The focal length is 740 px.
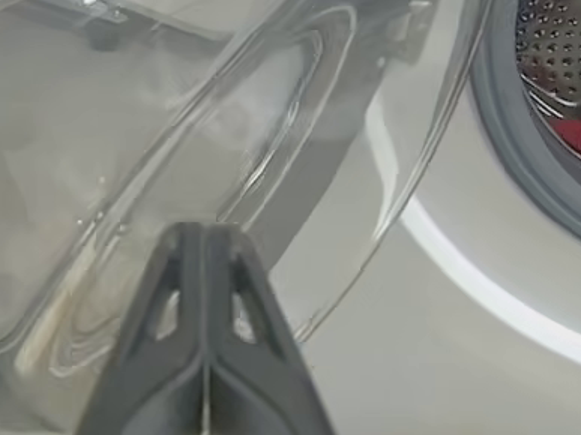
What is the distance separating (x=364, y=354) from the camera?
0.57 metres

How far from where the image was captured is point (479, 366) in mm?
542

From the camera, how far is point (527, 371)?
0.53 meters

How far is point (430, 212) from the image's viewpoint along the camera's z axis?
511 mm

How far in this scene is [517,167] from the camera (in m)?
0.48

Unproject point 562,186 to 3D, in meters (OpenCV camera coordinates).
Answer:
(0.169, -0.020, 0.478)

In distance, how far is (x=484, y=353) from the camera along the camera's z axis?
0.53 metres

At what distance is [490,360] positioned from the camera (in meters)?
0.54

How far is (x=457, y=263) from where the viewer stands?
518mm

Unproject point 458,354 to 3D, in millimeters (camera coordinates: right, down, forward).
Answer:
(118, 97, 543)

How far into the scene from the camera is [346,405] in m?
0.60
